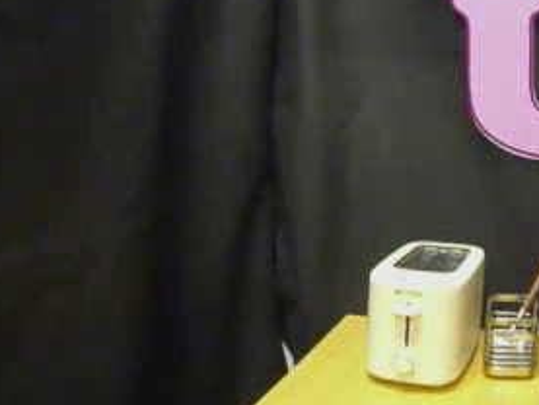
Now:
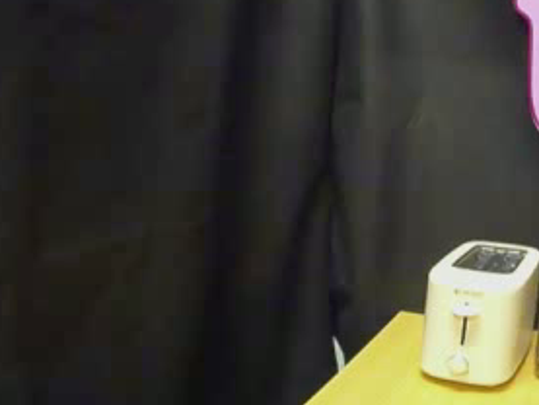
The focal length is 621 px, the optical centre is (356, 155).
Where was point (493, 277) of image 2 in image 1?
[434, 276]
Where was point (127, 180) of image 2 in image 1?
[63, 185]
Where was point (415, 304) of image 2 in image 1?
[359, 305]
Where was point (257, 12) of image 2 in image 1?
[193, 16]
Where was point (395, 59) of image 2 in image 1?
[333, 60]
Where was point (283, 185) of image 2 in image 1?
[222, 189]
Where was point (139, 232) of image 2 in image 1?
[77, 238]
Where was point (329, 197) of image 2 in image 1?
[270, 200]
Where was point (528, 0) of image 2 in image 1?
out of view
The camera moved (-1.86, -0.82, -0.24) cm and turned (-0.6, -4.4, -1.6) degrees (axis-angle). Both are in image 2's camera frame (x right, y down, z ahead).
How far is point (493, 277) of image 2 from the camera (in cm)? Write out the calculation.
Same point in image 1: (434, 276)
Lens distortion: too large to triangulate
Depth by eye ≈ 65.5 cm
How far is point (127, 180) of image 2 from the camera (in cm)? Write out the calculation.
Same point in image 1: (63, 185)
Lens distortion: too large to triangulate
Depth by eye ≈ 63.8 cm
